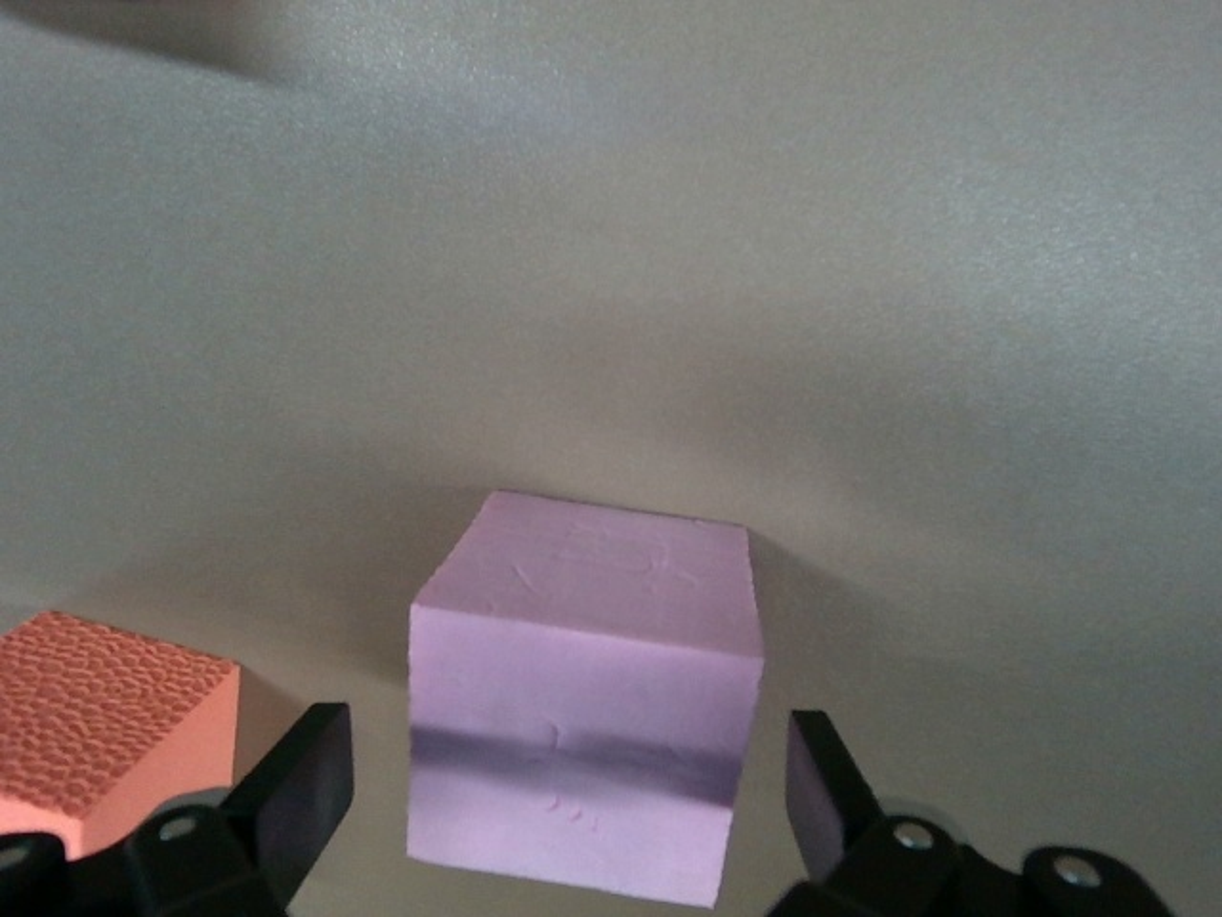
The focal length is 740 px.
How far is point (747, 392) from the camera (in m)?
0.172
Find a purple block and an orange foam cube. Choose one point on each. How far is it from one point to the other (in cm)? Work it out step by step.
Purple block: pixel (587, 648), depth ≈ 13.0 cm
Orange foam cube: pixel (117, 717), depth ≈ 18.4 cm
Gap across the image ≈ 12.4 cm
Depth gap = 18.4 - 13.0 = 5.4 cm
Total distance = sqrt(gap across the image^2 + depth gap^2) = sqrt(12.4^2 + 5.4^2) = 13.5 cm
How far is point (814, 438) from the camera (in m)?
0.174
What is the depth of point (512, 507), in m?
0.177
